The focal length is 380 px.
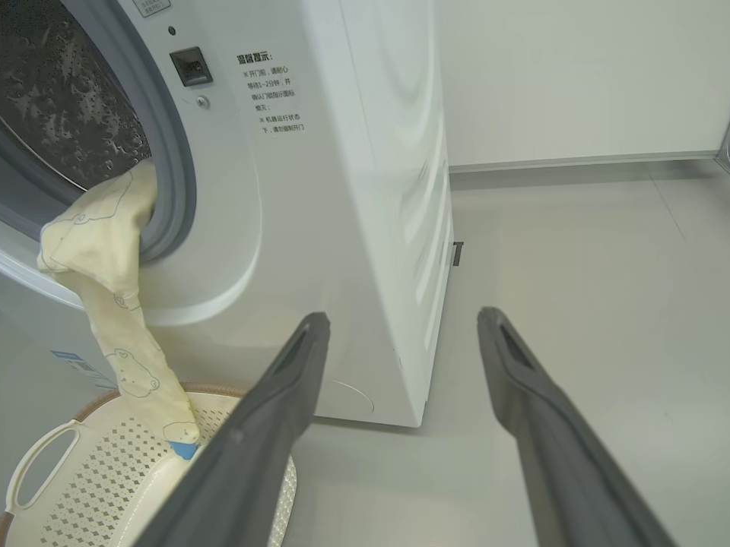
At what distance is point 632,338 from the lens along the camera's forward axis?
523mm

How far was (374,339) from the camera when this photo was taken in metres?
0.377

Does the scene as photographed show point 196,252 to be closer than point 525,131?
Yes

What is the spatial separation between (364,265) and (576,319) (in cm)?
44.0

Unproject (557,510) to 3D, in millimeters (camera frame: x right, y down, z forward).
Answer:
(31, 38, 56)

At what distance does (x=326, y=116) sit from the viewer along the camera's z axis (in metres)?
0.235

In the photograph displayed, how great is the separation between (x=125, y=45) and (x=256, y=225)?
146 mm

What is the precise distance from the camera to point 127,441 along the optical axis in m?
0.545

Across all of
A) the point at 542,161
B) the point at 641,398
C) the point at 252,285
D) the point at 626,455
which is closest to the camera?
the point at 252,285

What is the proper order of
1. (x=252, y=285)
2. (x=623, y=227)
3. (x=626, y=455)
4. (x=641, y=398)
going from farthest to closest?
(x=623, y=227)
(x=641, y=398)
(x=626, y=455)
(x=252, y=285)

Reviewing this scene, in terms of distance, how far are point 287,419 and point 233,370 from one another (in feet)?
1.500

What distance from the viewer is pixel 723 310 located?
1.686ft

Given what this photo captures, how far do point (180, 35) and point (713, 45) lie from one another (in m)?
0.856

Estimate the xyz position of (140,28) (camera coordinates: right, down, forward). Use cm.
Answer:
(-14.5, -15.8, 24.7)

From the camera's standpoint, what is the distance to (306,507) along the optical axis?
0.474 metres

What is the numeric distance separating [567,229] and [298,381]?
31.20 inches

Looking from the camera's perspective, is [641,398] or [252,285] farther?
[641,398]

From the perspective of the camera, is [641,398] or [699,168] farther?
[699,168]

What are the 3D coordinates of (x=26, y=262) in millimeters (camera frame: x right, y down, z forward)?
(-416, -14, 484)

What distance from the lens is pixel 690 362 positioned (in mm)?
472

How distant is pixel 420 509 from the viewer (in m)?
0.434

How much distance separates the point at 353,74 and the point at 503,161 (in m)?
0.648

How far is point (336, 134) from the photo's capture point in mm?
242
